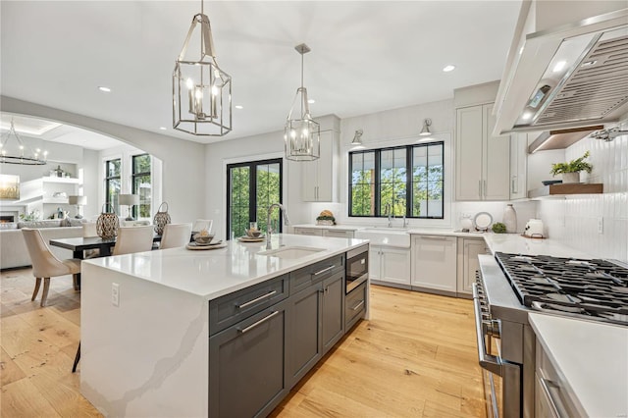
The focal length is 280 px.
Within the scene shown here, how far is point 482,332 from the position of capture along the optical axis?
1.20 meters

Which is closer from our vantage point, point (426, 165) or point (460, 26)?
point (460, 26)

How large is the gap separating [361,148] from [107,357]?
4242 millimetres

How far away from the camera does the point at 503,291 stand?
1.22m

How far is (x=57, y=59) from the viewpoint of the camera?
3004 mm

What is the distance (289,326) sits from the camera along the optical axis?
169 cm

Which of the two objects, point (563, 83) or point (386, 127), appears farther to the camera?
point (386, 127)

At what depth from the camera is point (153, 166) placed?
6.98 m

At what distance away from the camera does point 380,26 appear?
2.45 m

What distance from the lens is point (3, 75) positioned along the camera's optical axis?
3.32m

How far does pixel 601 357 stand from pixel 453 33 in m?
2.77

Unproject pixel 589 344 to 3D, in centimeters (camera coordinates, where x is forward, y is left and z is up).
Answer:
(76, -75, -37)

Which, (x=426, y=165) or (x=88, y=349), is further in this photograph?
(x=426, y=165)

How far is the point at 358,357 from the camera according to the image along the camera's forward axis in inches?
88.9

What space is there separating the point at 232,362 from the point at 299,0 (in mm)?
2498

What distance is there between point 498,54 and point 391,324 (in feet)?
9.94

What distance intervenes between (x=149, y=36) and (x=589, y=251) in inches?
164

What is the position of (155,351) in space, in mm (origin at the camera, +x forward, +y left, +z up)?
(1321, 759, -683)

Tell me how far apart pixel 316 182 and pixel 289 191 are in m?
0.82

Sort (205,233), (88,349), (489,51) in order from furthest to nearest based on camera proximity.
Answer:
1. (489,51)
2. (205,233)
3. (88,349)

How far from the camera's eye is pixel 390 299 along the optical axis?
11.9 ft

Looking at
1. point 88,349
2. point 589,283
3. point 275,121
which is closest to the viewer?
point 589,283

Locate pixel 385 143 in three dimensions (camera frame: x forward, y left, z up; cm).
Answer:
(459, -118, 109)
